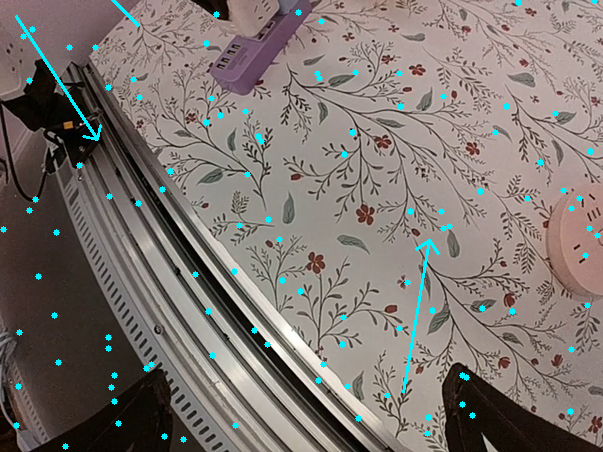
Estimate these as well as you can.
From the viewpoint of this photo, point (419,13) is 0.314 m away.
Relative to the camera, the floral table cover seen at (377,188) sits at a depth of 0.290 m.
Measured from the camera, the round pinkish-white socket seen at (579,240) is 0.202 m away.
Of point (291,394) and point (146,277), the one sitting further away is point (146,277).
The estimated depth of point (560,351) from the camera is 0.212 m.
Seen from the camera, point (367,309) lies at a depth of 0.272 m.
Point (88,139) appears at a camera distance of 0.415 m.
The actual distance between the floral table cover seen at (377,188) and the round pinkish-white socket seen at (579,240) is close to 0.194 m.
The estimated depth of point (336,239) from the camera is 0.291 m.
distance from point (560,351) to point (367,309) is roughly 0.193 m
